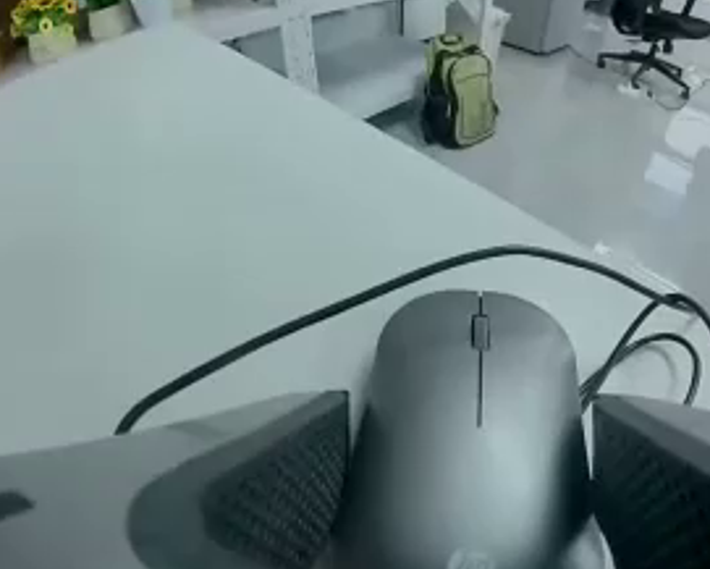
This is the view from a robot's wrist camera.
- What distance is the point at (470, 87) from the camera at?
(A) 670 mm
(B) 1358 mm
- (B) 1358 mm
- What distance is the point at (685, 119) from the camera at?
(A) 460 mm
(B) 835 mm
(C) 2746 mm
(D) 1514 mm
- (D) 1514 mm
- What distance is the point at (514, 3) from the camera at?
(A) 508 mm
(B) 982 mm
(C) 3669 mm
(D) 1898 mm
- (D) 1898 mm
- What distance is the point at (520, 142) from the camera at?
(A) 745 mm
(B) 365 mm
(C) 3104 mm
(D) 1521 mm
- (D) 1521 mm
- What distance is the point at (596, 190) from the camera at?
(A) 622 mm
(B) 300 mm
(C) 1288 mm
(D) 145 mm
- (C) 1288 mm
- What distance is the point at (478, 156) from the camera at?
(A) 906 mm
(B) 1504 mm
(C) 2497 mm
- (B) 1504 mm
